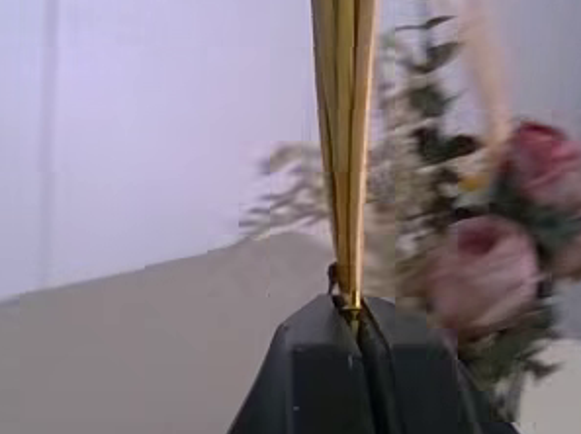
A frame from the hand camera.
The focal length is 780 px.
> Depth estimate for the stalks @ (x=347, y=53), please.
approx. 9.0 cm
> Out of the spot at (x=358, y=126) and the spot at (x=79, y=28), which one is the farther away?
the spot at (x=79, y=28)
> Tell me the distance from the viewpoint to the spot at (x=392, y=260).
approx. 27.6 cm
> How far back from the lens is the spot at (x=38, y=167)?
approx. 72.4 cm
> Which has more distance from the camera: the spot at (x=323, y=305) or the spot at (x=421, y=167)?
the spot at (x=421, y=167)
> what is distance of the spot at (x=382, y=262) to the camera
approx. 27.6 cm
